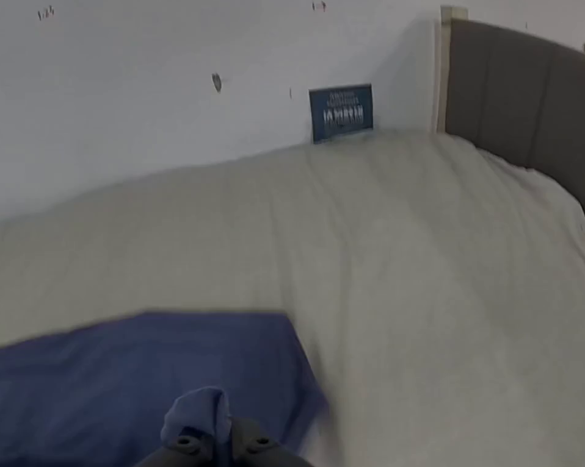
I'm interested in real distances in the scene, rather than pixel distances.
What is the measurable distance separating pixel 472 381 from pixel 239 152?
750mm

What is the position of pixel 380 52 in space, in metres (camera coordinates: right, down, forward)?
(0.247, -0.476, 0.836)

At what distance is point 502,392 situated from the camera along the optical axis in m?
0.301

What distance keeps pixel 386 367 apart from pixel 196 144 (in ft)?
2.320

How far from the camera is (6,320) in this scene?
404 mm

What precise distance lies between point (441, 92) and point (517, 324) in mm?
711

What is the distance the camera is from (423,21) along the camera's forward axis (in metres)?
0.804

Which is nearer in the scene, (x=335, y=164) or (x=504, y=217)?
(x=504, y=217)

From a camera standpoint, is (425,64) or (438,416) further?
(425,64)

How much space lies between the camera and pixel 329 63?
821mm

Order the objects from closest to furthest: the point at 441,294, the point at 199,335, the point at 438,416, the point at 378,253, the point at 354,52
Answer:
the point at 438,416 → the point at 199,335 → the point at 441,294 → the point at 378,253 → the point at 354,52

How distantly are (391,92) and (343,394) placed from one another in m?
0.835

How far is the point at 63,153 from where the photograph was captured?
73.3 cm

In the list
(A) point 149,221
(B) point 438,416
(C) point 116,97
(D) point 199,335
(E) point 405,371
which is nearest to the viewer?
(B) point 438,416

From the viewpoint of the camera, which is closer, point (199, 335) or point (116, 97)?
point (199, 335)

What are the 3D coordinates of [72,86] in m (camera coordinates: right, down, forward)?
(-0.491, -0.368, 0.661)

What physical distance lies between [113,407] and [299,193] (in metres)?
0.471

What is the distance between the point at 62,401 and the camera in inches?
11.26

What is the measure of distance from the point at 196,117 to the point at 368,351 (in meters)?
0.684

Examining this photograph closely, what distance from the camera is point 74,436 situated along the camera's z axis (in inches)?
9.95

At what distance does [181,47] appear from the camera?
0.702m

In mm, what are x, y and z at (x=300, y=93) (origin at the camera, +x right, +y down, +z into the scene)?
(30, -355, 847)

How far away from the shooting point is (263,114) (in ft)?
2.796
